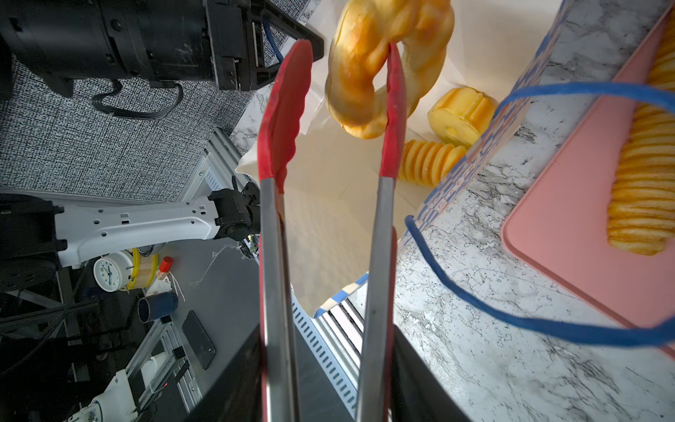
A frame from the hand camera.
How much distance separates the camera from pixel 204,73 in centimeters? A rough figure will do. 17
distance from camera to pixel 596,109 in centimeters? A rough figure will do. 31
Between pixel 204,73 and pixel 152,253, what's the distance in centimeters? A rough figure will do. 78
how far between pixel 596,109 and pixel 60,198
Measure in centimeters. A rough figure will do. 103
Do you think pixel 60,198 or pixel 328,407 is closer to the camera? pixel 328,407
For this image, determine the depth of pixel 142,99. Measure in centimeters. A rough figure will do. 53
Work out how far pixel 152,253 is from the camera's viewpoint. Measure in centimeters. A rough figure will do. 75
